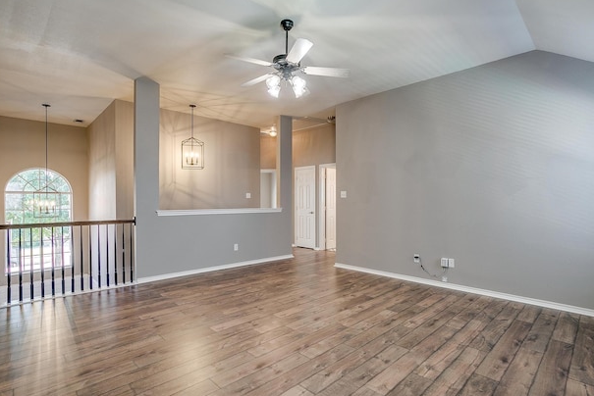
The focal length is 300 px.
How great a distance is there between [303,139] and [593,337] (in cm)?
623

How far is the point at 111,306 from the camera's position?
11.4 feet

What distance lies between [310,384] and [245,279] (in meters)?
2.72

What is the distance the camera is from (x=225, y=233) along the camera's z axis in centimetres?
534

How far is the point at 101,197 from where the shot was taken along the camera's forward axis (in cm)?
625

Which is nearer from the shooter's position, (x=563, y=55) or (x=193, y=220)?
(x=563, y=55)

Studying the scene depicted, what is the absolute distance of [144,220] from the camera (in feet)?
14.6

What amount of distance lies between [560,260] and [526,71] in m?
2.23

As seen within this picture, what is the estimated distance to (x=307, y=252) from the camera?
700 cm

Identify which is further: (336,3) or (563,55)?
(563,55)

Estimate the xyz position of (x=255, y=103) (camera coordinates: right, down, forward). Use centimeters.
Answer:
(-75, -173, 545)

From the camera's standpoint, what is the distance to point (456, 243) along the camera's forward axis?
4.06 meters

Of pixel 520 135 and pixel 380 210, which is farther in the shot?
pixel 380 210

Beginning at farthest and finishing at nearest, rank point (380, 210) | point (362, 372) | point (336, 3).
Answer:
point (380, 210) > point (336, 3) > point (362, 372)

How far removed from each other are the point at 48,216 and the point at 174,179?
3.46m

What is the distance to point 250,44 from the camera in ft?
11.0

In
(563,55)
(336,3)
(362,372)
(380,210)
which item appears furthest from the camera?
(380,210)

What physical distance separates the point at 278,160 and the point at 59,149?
209 inches

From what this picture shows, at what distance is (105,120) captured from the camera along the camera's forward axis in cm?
591

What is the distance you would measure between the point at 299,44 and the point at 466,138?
272 centimetres

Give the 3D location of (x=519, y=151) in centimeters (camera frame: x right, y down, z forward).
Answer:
(271, -56, 355)

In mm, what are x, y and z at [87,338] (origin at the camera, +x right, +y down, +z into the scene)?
(-1852, 1251, 2670)

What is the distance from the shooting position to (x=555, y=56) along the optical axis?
3298 millimetres
